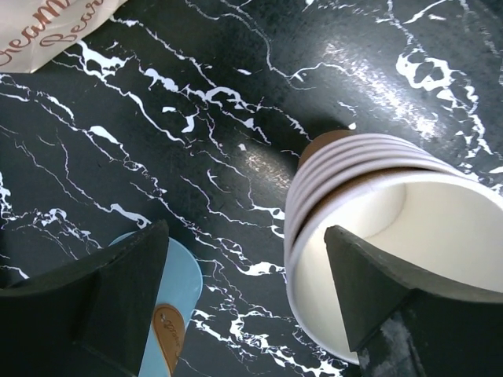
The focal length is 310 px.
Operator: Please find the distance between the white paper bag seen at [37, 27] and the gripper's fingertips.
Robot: 184mm
